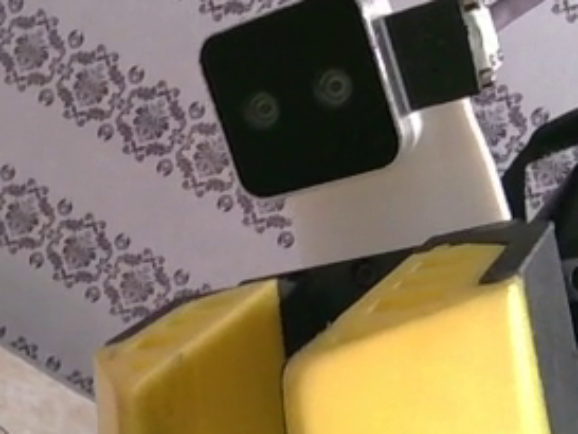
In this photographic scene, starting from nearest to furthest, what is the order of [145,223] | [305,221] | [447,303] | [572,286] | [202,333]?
1. [447,303]
2. [202,333]
3. [572,286]
4. [305,221]
5. [145,223]

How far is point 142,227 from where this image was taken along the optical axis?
715mm

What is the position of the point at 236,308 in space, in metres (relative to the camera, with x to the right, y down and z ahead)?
(-0.010, 0.017, 0.160)

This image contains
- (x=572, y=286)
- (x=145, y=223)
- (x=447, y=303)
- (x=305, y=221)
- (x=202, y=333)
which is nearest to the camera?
(x=447, y=303)

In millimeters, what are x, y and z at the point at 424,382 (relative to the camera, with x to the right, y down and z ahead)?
(17, 22, 112)

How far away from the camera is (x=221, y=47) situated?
197 mm

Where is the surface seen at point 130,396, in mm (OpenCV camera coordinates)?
(-24, 27, 121)

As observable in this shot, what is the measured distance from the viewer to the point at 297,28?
0.191 meters

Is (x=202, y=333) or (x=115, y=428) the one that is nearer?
(x=115, y=428)

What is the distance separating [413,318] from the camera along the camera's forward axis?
11.5 centimetres

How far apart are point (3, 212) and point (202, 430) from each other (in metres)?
0.633

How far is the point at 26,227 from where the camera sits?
2.362 feet

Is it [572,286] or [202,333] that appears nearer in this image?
[202,333]

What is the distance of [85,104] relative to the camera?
0.698 meters

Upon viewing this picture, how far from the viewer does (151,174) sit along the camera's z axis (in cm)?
70.7

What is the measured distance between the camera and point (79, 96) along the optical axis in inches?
27.46

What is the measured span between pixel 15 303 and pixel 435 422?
2.229 ft

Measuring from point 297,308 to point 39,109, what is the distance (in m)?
0.573

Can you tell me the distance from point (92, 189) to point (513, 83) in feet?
1.169

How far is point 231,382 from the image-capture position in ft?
0.483

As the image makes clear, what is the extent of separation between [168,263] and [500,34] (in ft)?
1.075

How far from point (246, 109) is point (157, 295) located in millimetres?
545
